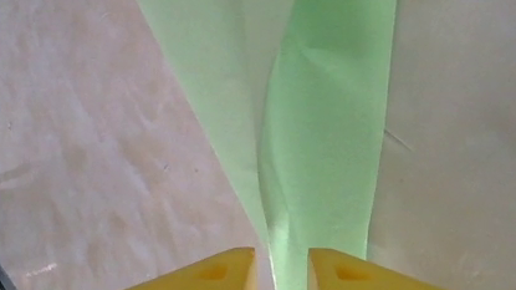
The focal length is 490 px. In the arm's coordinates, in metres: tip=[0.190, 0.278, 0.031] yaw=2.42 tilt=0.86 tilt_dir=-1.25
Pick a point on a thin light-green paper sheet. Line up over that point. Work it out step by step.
Thin light-green paper sheet: at (267, 6)
Spot straight below the gripper: (352, 241)
Error right in the picture ≈ -0.025 m
Error up in the picture ≈ 0.054 m
Picture right, in the arm's axes = (cos(yaw), sin(yaw)) = (cos(2.42), sin(2.42)) = (-0.751, 0.661)
Picture up, in the arm's axes = (-sin(yaw), cos(yaw)) = (-0.661, -0.751)
Move = error right × picture right + error up × picture up = -0.025 × (-0.751, 0.661) + 0.054 × (-0.661, -0.751) = (-0.017, -0.057) m
Target = tip + move = (0.190, 0.278) + (-0.017, -0.057) = (0.173, 0.221) m
Length of the move = √((-0.017)² + (-0.057)²) = 0.059 m
Lined up before the move (within 0.02 m)? 0.059 ≥ 0.02, so no
